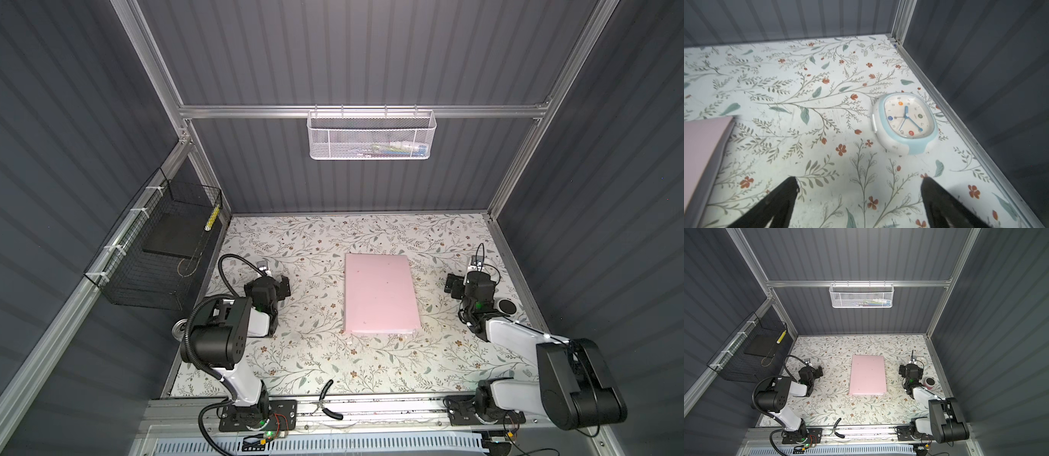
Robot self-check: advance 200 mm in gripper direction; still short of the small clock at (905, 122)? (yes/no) No.
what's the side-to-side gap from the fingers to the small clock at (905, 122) 73 mm right.
